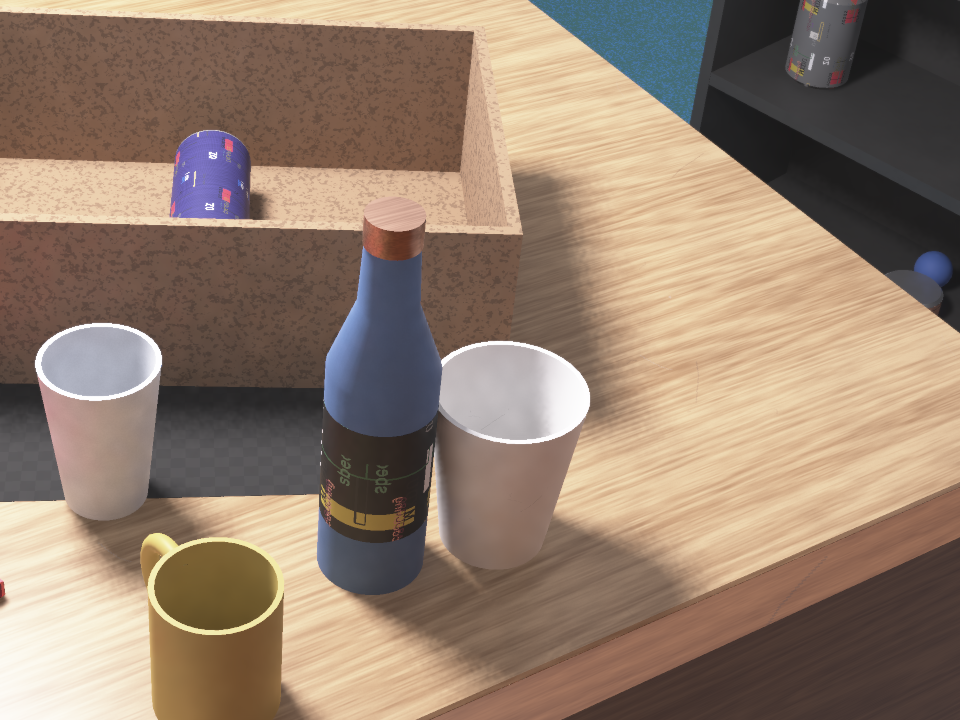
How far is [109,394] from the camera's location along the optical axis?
985mm

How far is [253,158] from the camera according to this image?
4.173 ft

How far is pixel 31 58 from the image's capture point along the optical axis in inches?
47.49

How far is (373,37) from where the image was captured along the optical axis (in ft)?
3.999

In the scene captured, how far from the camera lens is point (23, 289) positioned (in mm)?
1022

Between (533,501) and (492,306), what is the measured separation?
16.3 cm

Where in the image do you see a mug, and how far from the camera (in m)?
(213,601), 0.887 m

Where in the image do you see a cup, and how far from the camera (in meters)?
(103, 426), 0.926 meters

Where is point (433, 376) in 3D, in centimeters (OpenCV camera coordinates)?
(-2.4, 0.8, 88.0)

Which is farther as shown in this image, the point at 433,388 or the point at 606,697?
the point at 433,388

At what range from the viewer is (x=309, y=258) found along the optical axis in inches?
40.37

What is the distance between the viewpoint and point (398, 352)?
0.861m

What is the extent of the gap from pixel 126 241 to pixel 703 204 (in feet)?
1.555

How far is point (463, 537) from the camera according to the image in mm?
965

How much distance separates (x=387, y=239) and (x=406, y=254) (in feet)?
0.043

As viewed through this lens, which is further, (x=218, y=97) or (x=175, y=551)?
(x=218, y=97)

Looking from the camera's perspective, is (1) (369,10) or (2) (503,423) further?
(1) (369,10)

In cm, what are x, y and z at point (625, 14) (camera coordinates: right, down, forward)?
(29.4, -69.9, 351.2)

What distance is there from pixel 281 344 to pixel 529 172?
12.66 inches
